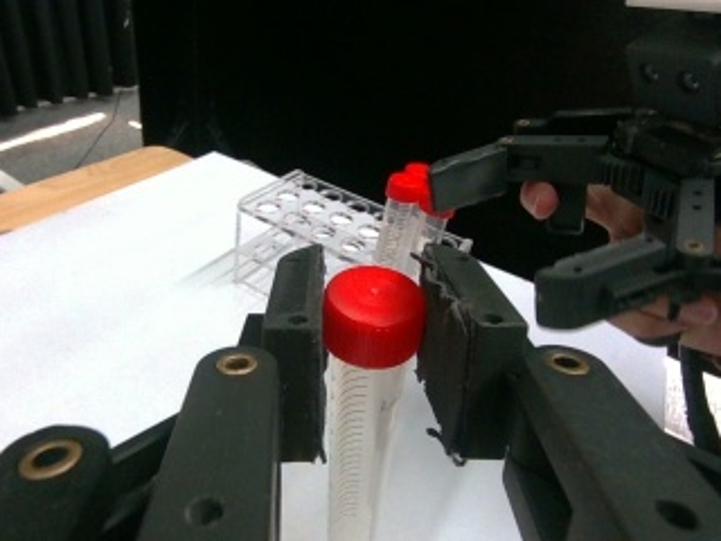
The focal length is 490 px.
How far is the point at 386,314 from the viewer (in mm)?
90

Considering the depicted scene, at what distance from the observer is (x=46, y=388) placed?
276 mm

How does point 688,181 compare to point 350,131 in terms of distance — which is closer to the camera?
point 688,181

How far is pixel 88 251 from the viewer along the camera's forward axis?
38.4 centimetres

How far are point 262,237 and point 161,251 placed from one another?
0.288 feet

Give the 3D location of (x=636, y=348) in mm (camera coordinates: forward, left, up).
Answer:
(411, -223, -63)

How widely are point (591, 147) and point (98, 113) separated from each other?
93.76 inches

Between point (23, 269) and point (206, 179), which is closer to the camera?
point (23, 269)

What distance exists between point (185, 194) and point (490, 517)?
38.9 centimetres

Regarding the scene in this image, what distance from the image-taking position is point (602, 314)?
16.3 centimetres

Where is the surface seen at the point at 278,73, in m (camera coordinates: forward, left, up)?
(1.173, 0.200, 0.477)

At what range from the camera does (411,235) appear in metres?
0.304

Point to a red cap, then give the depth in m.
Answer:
(372, 316), 0.089 m

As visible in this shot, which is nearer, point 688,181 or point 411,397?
point 688,181

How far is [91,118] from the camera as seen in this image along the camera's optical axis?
2065 millimetres

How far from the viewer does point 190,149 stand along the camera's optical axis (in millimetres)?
1497

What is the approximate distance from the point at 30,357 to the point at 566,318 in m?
0.303

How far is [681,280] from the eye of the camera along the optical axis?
159 mm

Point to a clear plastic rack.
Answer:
[312,213]
